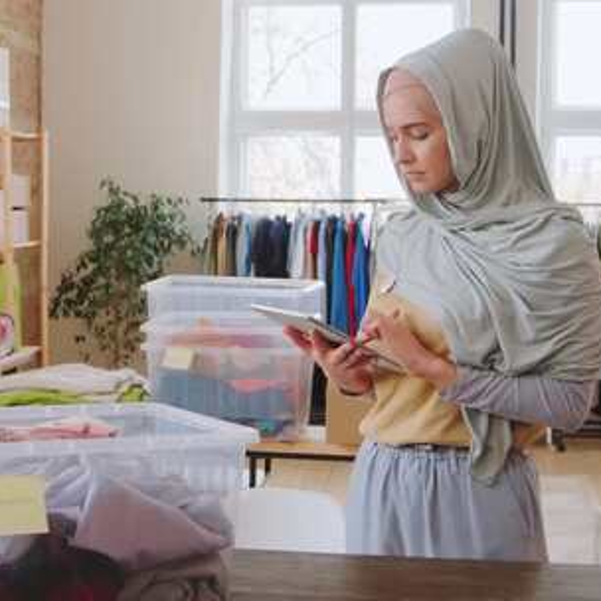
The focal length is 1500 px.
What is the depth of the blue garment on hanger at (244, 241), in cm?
762.5
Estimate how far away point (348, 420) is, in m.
4.059
